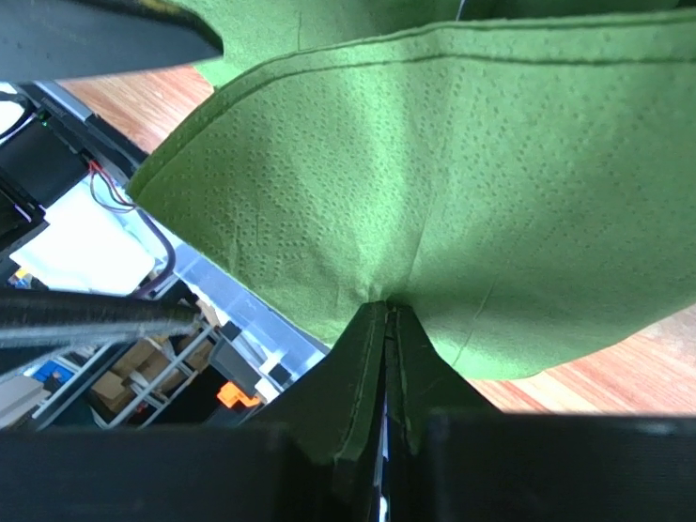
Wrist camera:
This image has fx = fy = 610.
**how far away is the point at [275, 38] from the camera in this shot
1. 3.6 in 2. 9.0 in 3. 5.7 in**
3.

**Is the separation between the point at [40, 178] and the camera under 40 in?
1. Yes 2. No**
1.

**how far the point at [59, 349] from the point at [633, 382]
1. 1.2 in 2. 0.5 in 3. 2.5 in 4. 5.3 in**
4.

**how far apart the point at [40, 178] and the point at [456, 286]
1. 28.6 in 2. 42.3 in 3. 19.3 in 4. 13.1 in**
3.

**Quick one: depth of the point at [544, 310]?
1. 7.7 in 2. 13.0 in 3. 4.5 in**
3.

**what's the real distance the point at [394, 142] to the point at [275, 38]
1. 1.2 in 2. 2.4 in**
2.

